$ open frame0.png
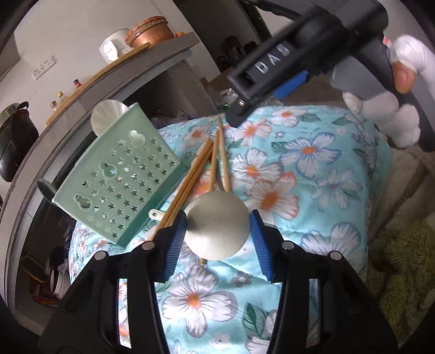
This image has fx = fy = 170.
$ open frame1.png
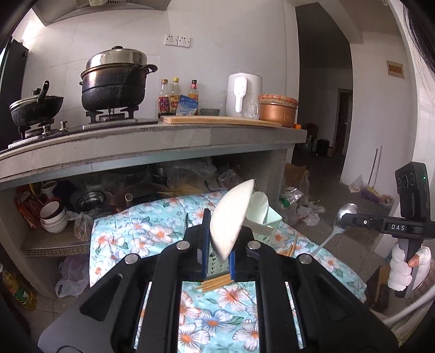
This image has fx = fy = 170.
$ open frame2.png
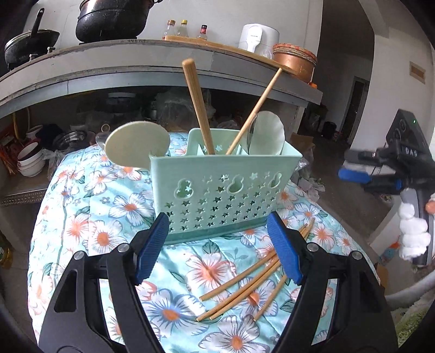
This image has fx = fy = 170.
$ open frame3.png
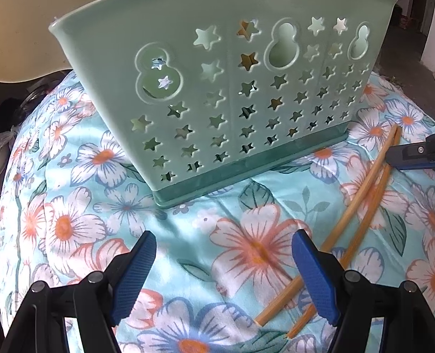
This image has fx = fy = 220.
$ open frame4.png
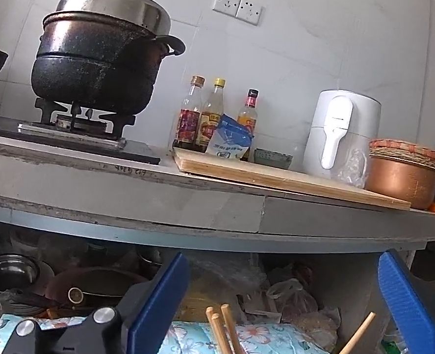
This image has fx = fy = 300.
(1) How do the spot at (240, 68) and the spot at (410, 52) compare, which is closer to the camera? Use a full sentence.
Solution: Of the spot at (410, 52) and the spot at (240, 68), the one nearer the lens is the spot at (240, 68).
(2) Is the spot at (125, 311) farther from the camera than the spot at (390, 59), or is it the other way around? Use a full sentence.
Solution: As for the spot at (125, 311) and the spot at (390, 59), the farther away is the spot at (390, 59).
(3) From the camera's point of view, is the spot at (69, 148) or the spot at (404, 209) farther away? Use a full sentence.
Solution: Between the spot at (404, 209) and the spot at (69, 148), the greater distance from the camera belongs to the spot at (404, 209).
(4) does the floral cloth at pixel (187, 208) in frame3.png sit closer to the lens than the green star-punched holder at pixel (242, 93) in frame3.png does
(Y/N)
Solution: N
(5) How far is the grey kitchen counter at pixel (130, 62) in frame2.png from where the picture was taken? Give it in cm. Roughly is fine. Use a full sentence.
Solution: The camera depth at the grey kitchen counter at pixel (130, 62) in frame2.png is 28 centimeters.
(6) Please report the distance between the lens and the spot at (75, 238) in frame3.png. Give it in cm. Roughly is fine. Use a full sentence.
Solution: The camera's distance to the spot at (75, 238) in frame3.png comes out to 13 centimeters.
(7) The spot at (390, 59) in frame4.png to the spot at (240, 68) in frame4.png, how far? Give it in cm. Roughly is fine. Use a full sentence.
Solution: The vector from the spot at (390, 59) in frame4.png to the spot at (240, 68) in frame4.png has a length of 79 centimeters.
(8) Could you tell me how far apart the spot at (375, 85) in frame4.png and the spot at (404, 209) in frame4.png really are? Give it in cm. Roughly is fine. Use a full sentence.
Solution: From the spot at (375, 85) in frame4.png to the spot at (404, 209) in frame4.png it is 89 centimeters.
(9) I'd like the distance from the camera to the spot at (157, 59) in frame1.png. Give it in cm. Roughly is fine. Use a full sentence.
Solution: Relative to the camera, the spot at (157, 59) in frame1.png sits at a depth of 82 centimeters.
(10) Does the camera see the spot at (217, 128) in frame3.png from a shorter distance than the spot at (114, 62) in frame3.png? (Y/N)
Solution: N
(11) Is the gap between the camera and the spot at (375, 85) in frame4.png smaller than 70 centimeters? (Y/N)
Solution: N
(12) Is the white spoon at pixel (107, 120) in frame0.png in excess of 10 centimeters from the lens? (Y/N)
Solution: Y
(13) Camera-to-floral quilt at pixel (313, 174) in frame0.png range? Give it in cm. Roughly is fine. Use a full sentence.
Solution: The floral quilt at pixel (313, 174) in frame0.png lies at roughly 16 centimeters from the camera.
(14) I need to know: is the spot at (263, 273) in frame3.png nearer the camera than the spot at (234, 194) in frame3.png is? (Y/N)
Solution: Y
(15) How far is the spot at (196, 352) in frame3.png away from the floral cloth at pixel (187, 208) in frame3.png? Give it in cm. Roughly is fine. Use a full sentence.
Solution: From the spot at (196, 352) in frame3.png to the floral cloth at pixel (187, 208) in frame3.png it is 10 centimeters.
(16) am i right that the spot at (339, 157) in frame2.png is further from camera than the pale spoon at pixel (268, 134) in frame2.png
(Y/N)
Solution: Y
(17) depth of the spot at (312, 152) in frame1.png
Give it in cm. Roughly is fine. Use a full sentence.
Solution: Measured from the camera, the spot at (312, 152) in frame1.png is 427 centimeters away.
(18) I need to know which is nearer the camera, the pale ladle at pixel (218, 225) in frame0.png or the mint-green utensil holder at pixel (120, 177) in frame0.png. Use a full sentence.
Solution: Comparing the pale ladle at pixel (218, 225) in frame0.png and the mint-green utensil holder at pixel (120, 177) in frame0.png, the smaller distance from the camera belongs to the pale ladle.
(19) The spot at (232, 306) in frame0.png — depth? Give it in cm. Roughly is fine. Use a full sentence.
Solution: In camera coordinates, the spot at (232, 306) in frame0.png has a depth of 11 centimeters.
